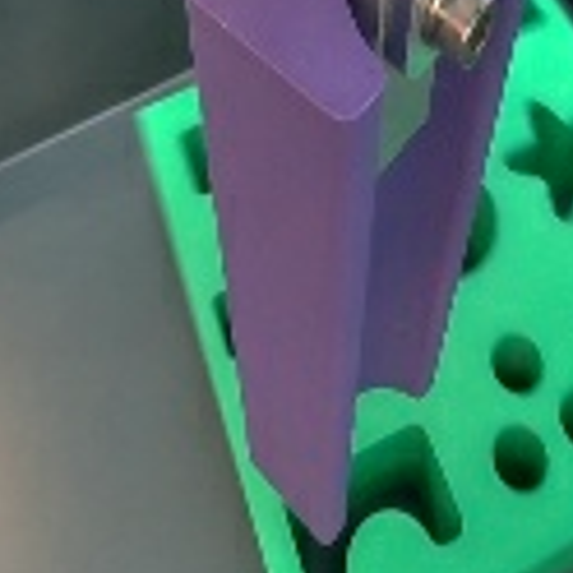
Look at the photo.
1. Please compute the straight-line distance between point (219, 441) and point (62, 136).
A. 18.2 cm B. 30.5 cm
A.
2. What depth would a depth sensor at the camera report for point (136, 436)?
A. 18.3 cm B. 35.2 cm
B.
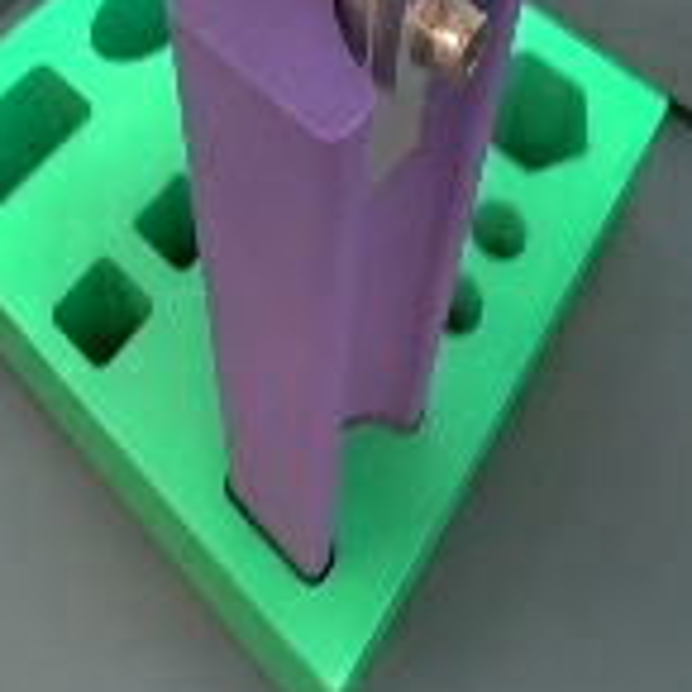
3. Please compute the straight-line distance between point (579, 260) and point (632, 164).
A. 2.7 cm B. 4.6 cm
B.
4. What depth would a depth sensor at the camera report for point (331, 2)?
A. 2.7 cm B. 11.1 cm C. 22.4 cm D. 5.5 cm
B.
